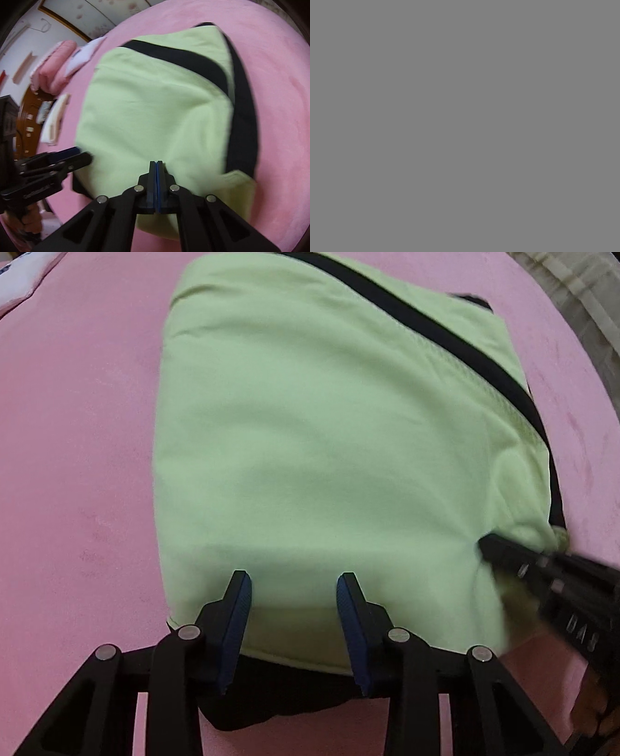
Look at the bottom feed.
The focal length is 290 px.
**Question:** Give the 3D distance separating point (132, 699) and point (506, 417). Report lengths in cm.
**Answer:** 26.9 cm.

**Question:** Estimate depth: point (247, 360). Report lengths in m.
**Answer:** 0.152 m.

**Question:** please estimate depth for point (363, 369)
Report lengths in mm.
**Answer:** 162 mm.

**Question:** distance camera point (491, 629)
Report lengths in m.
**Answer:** 0.145 m.

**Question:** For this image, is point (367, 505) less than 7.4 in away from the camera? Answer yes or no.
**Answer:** Yes.

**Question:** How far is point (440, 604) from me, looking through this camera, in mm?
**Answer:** 142 mm.

